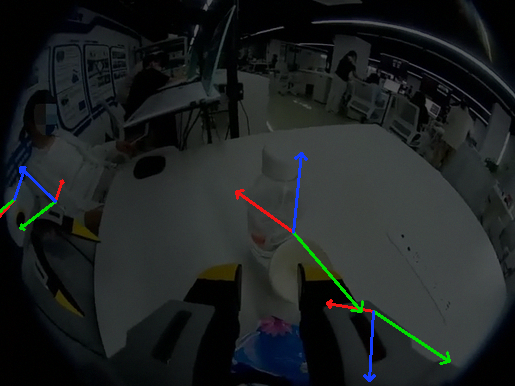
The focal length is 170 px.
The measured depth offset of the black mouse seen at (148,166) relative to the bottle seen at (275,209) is 8.5 inches.
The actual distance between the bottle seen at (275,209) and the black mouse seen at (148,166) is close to 15.3 inches.
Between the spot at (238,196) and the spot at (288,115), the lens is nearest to the spot at (238,196).
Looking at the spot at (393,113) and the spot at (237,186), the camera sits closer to the spot at (237,186).
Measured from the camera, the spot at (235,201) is 12.8 inches away.
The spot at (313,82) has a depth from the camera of 140.6 inches.
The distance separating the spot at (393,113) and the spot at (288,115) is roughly 69.5 inches.
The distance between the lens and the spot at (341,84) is 101.8 inches.
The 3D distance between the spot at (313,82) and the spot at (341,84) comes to 47.9 inches.
